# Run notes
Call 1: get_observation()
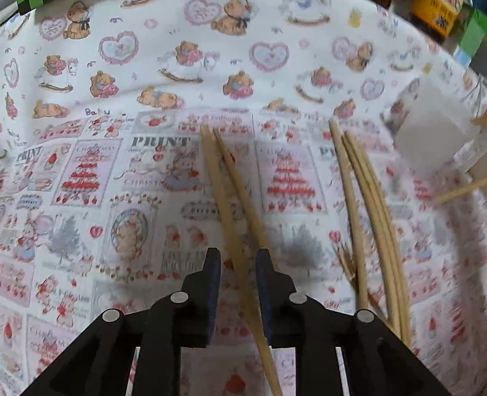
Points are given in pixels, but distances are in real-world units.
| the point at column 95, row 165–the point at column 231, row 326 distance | 166 mm |
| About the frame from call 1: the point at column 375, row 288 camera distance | 141 mm |
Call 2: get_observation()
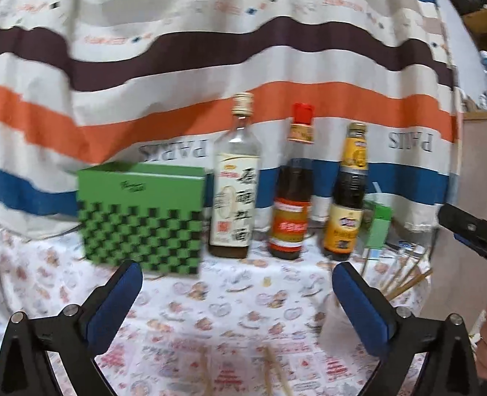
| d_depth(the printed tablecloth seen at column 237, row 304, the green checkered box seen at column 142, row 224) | 74 mm |
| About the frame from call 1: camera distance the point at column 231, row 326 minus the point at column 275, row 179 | -62 mm |
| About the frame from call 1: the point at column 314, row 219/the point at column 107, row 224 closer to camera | The point at column 107, row 224 |
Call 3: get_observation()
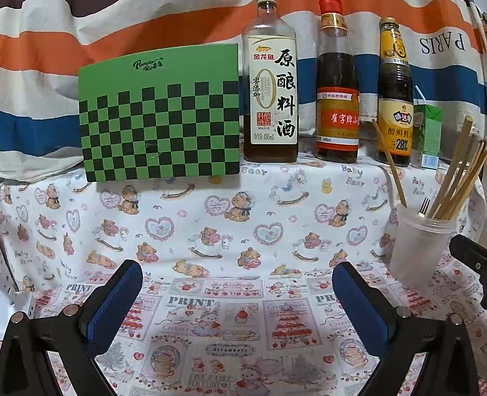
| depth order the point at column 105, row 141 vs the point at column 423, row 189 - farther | The point at column 423, row 189 |
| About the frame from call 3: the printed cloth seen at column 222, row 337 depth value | 192 mm |
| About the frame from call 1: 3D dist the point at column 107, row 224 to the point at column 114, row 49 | 146 mm |
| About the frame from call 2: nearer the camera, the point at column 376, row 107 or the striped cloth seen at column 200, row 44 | The striped cloth seen at column 200, row 44 |
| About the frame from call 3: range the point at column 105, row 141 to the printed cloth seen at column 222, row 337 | 232 mm |
